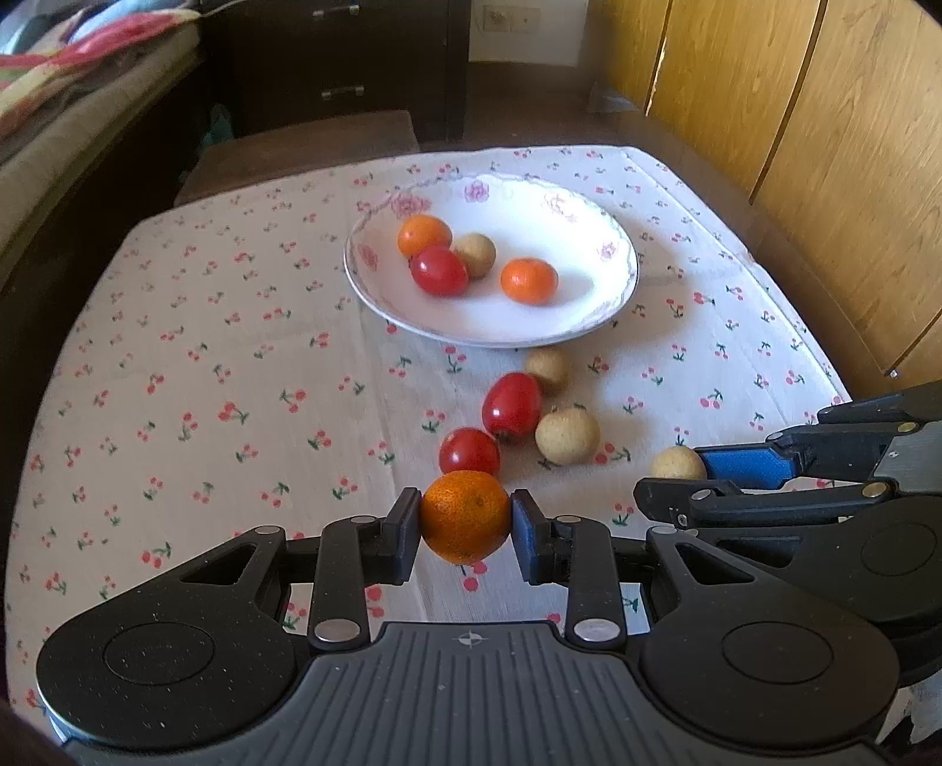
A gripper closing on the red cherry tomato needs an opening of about 3 cm.
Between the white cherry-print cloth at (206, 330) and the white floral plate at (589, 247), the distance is 27 cm.
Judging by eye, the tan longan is 17 cm from the camera.
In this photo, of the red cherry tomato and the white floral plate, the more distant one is the white floral plate.
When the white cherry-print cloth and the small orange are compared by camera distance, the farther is the white cherry-print cloth.
